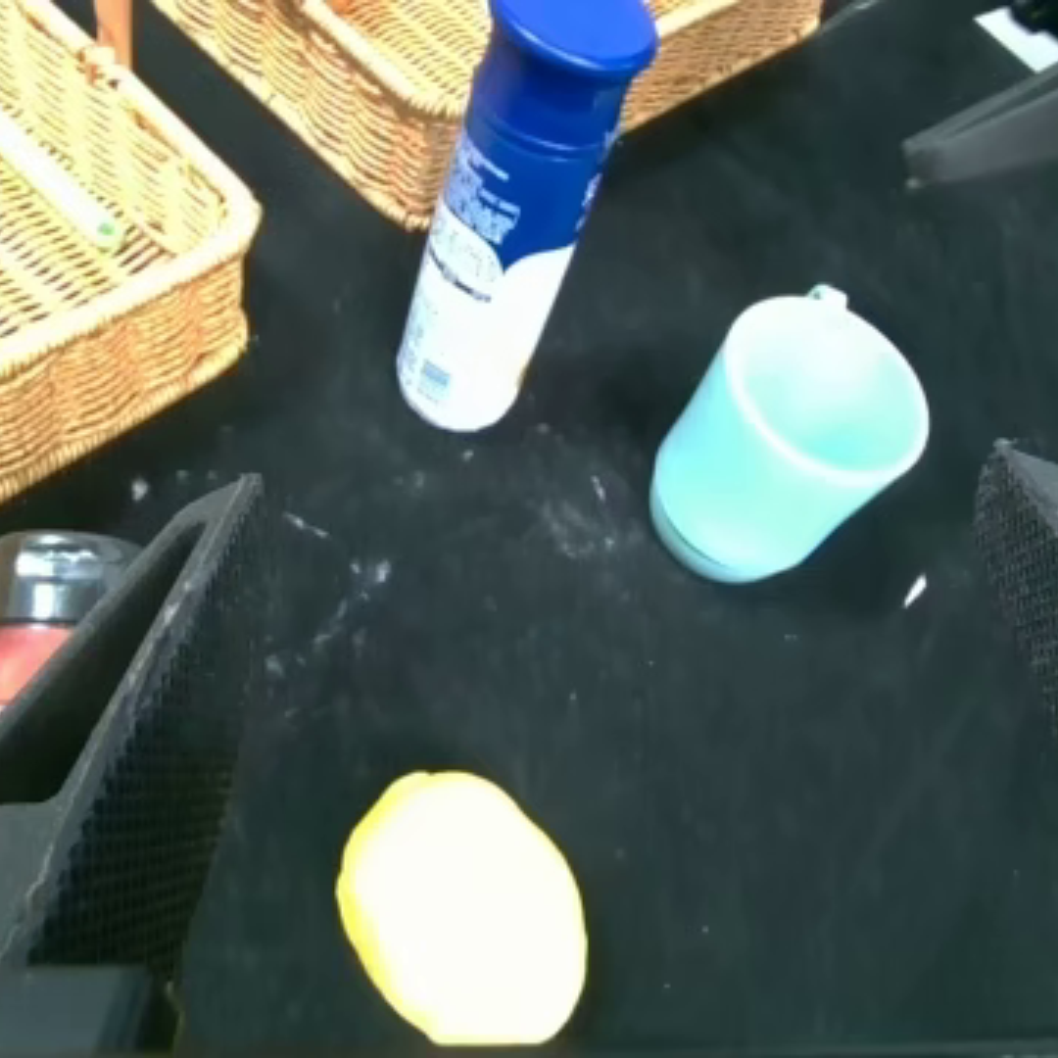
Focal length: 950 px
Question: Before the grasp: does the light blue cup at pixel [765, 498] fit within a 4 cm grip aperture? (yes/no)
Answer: No.

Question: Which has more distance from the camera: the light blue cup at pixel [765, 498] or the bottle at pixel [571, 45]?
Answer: The light blue cup.

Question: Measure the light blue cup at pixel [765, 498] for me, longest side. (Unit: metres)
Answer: 0.114 m.

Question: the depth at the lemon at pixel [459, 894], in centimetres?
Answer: 25.2 cm.

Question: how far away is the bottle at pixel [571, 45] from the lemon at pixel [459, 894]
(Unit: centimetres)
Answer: 22.7 cm.

